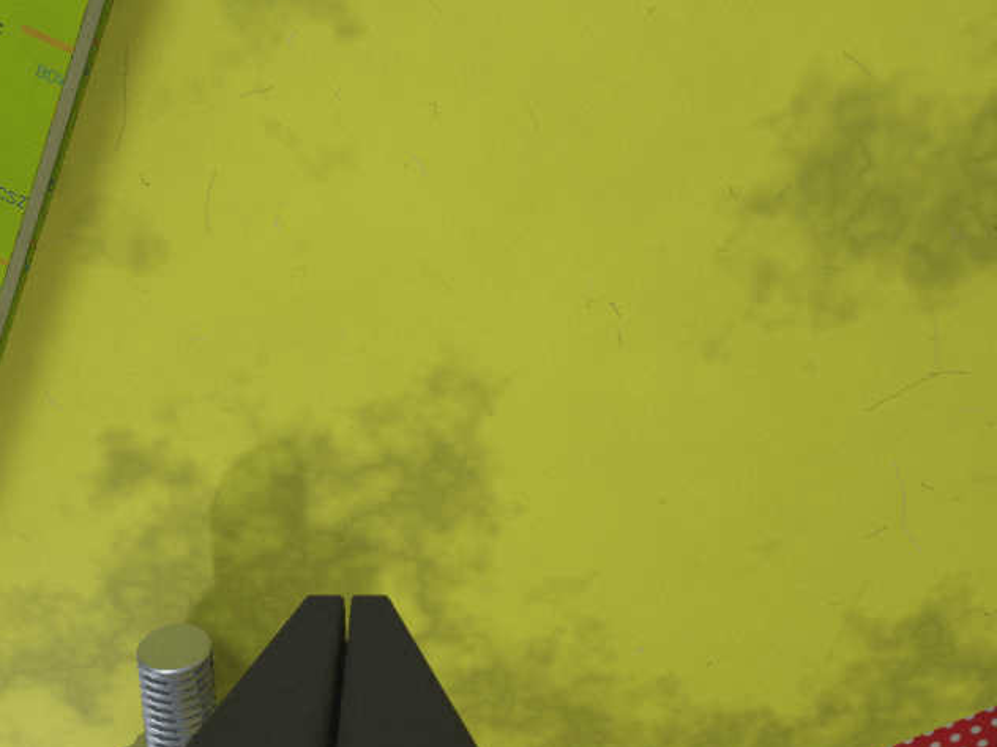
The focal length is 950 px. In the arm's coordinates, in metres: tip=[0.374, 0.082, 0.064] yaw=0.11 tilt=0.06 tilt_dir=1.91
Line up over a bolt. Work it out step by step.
Bolt: at (166, 703)
Spot straight below the gripper: (390, 319)
Offset right in the picture: about -0.058 m
Offset up in the picture: about -0.094 m
Picture right, in the arm's axes = (cos(yaw), sin(yaw)) = (cos(0.11), sin(0.11)) = (0.994, 0.110)
Picture up, in the arm's axes = (-sin(yaw), cos(yaw)) = (-0.110, 0.994)
Move = offset right * picture right + offset up * picture up = -0.058 * (0.994, 0.110) + (-0.094) * (-0.110, 0.994) = (-0.047, -0.100) m
New position = tip + move = (0.374, 0.082) + (-0.047, -0.100) = (0.327, -0.018) m
Length of the move = sqrt((-0.047)^2 + (-0.100)^2) = 0.110 m
Lined up before moving (within 0.02 m)? 0.110 >= 0.02, so no
